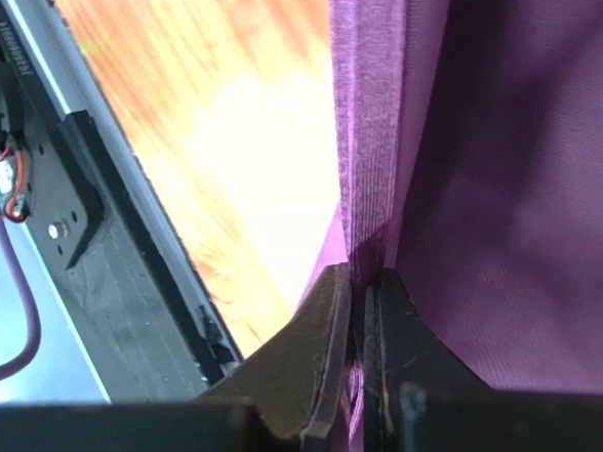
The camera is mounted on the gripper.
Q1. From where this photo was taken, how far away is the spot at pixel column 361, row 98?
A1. 5 in

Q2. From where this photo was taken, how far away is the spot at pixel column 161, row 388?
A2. 13 in

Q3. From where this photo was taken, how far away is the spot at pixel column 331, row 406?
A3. 3 in

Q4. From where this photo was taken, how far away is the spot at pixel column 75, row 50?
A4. 13 in

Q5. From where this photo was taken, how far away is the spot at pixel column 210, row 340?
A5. 12 in

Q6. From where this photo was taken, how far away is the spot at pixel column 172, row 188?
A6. 11 in

